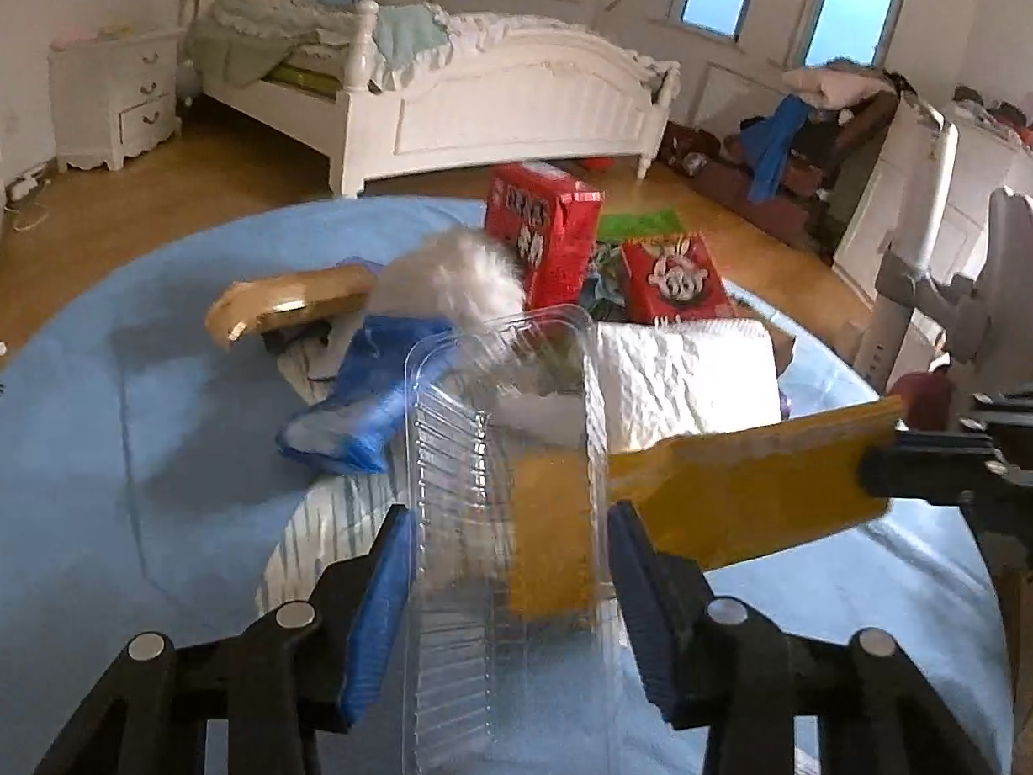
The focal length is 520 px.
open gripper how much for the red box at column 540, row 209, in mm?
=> 54 millimetres
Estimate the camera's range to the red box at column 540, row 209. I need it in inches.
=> 9 inches
